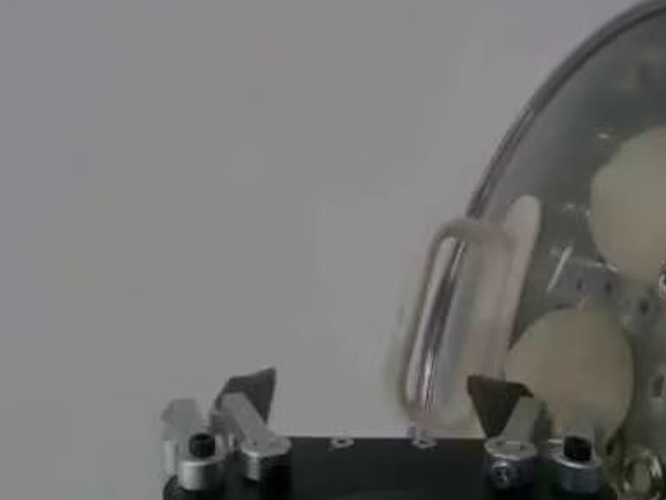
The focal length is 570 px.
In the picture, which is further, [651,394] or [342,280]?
[342,280]

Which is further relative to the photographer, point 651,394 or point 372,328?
point 372,328

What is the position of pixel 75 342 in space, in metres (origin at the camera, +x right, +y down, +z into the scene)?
(-0.246, 0.089, 0.548)

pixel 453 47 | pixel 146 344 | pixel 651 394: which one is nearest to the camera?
pixel 651 394

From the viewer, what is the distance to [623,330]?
0.953 feet

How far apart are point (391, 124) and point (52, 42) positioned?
1.145 ft

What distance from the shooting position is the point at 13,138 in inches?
22.12

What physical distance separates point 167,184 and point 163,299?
4.43 inches

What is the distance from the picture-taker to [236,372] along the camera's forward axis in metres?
0.561

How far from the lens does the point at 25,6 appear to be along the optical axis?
57.2 cm

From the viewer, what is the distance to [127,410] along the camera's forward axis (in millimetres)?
549

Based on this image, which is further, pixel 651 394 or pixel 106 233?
pixel 106 233

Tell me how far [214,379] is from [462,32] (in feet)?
1.473

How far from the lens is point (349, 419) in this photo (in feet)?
1.873

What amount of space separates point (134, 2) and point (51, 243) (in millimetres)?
254

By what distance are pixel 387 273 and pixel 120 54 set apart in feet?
1.135

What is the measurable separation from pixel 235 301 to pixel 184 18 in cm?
29.0

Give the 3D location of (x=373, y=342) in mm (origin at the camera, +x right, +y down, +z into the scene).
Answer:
(41, 94, 580)

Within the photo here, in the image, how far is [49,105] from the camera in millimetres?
565

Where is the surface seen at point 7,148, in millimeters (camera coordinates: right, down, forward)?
(-317, -98, 559)

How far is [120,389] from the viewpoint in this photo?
54.9cm

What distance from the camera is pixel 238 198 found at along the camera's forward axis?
0.575 meters

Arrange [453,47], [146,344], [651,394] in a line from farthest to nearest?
1. [453,47]
2. [146,344]
3. [651,394]
